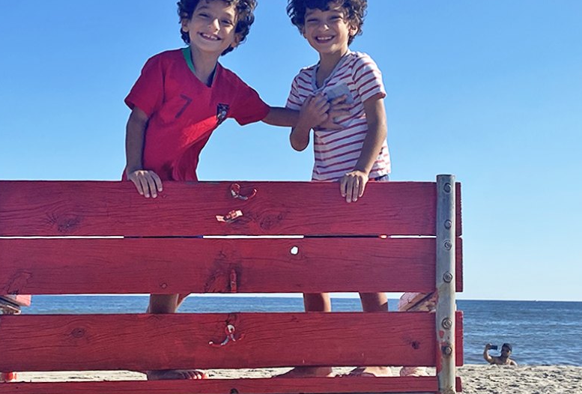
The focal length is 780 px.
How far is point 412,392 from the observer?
2985 mm

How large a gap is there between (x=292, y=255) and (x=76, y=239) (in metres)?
0.80

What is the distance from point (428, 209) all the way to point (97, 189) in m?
1.24

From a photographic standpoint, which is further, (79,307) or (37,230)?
(79,307)

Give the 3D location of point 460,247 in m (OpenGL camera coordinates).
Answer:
(0.65, -0.19, -3.02)

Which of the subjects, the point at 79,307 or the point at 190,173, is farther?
the point at 79,307

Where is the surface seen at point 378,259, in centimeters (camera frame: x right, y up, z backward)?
(33, -24, -296)

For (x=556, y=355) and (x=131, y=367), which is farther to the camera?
(x=556, y=355)

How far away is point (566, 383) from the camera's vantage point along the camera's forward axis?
1053 centimetres

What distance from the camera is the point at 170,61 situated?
154 inches

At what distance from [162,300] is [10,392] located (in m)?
0.66

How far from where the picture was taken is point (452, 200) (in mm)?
2971

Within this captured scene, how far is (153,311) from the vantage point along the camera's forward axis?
3175mm

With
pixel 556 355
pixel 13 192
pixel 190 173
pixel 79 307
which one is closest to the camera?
pixel 13 192

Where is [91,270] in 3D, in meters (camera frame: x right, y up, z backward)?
(-0.73, -0.27, -2.85)

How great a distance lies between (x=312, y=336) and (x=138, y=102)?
5.03 feet

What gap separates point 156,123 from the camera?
3.84 m

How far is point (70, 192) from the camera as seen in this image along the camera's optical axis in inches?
111

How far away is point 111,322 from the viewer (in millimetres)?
2869

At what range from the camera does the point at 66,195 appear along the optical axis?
2.82 meters

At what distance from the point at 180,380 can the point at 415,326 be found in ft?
2.97

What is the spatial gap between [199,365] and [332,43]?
6.76 feet

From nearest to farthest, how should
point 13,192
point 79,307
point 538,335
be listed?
point 13,192 < point 538,335 < point 79,307
